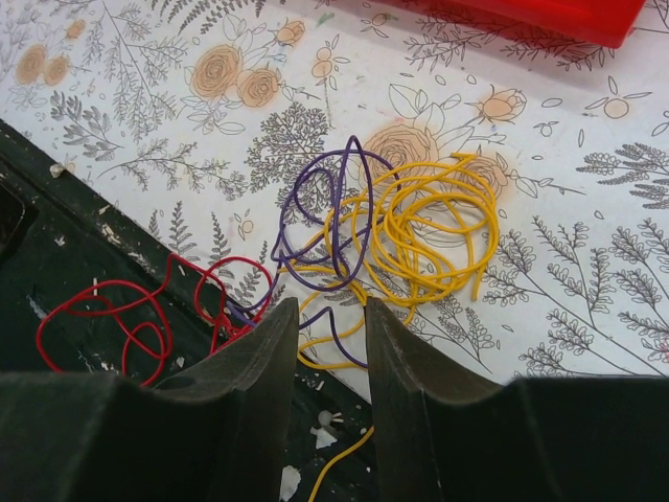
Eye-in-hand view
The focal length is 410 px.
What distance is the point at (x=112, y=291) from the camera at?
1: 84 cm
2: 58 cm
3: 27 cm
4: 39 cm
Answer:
3
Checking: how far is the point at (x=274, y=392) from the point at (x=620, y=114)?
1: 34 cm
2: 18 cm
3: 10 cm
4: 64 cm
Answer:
2
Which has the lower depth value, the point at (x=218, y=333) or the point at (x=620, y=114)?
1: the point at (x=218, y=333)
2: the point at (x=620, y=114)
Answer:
2
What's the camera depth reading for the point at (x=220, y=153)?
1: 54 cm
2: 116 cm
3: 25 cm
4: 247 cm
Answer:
3
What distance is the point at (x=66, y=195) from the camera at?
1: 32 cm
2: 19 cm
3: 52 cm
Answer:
1
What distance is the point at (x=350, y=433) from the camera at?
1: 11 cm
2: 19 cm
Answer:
2
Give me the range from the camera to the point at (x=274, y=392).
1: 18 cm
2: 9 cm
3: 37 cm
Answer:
2
